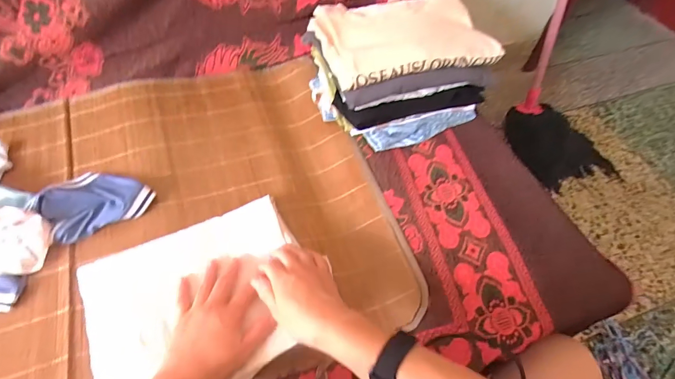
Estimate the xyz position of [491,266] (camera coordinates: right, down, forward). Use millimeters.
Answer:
(218, 109, 536)

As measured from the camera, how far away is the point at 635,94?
156.7 centimetres

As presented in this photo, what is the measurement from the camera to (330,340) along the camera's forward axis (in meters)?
0.391

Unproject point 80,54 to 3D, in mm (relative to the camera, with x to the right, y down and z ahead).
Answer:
(-460, -241, 651)

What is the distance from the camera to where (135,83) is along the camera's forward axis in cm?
70.5

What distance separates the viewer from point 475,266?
53.9cm

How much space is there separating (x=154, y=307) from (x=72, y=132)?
391 mm

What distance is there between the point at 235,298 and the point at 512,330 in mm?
352

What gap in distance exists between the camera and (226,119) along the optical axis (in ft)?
2.298

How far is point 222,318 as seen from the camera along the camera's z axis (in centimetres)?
43.2

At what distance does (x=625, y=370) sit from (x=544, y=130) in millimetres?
723

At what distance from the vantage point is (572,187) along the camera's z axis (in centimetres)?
126.9

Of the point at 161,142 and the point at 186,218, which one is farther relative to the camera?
the point at 161,142

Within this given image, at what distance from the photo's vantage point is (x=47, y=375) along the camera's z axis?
17.40 inches

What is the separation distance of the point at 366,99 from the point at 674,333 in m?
1.070

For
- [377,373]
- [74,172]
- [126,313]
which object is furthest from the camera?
[74,172]

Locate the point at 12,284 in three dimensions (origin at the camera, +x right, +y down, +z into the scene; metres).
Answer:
(-0.444, 0.130, 0.494)

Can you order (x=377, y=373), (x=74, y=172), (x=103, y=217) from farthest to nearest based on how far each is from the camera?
(x=74, y=172), (x=103, y=217), (x=377, y=373)

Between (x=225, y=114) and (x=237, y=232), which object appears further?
(x=225, y=114)

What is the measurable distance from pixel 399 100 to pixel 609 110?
1329mm

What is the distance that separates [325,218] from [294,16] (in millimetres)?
419

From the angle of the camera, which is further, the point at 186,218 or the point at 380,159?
the point at 380,159

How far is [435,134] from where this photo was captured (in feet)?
2.187
